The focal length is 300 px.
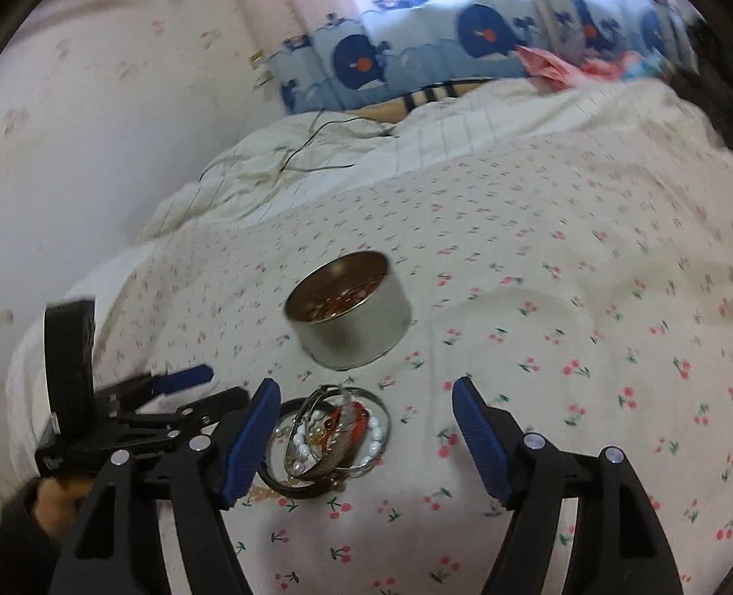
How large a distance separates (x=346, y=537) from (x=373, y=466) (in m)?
0.047

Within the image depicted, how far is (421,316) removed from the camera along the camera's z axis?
23.7 cm

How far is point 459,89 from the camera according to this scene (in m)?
0.792

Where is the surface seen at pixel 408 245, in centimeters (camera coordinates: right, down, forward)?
(4.7, -5.8, 32.9)

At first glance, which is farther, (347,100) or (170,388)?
(347,100)

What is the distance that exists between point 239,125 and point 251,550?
4.519 feet

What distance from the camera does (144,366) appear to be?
0.367 meters

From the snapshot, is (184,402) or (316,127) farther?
(316,127)

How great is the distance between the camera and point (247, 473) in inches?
2.91

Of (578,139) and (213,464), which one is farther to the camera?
(578,139)

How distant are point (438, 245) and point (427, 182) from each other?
18.0 centimetres

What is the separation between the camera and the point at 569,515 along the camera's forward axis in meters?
0.082

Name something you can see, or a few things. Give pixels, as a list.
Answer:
- wall (74, 153)

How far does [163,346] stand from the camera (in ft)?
1.246

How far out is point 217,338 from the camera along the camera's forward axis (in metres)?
0.335

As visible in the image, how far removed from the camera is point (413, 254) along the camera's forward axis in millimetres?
311

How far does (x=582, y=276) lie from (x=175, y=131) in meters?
1.277

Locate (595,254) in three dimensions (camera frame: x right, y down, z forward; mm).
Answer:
(186, -37, 189)
